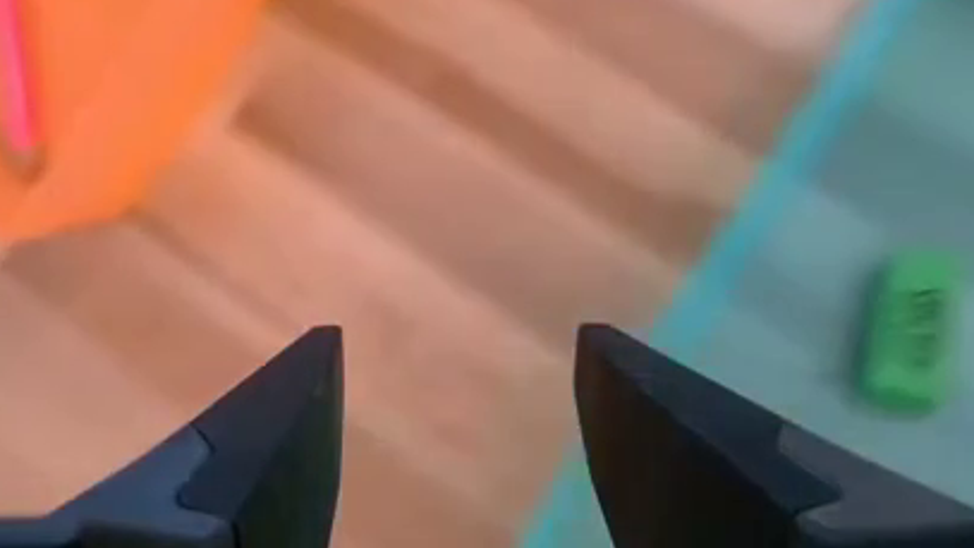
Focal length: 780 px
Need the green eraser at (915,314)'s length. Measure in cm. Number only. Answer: 4.9
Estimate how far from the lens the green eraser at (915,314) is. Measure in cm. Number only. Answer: 23.1
